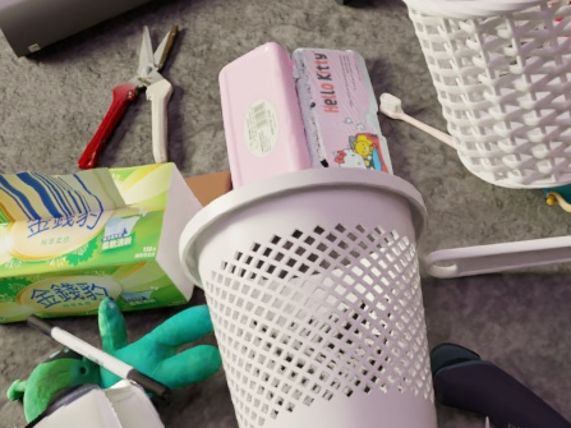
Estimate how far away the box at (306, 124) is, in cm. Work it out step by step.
Edge pixels: (222, 114), (379, 114)
Actual size ≈ 14.5 cm
Size in the image = 379 - 222 = 157 px
Focal length ≈ 1170 px
Depth = focal length * actual size / size in the image = 1170 * 14.5 / 157 = 108.1 cm
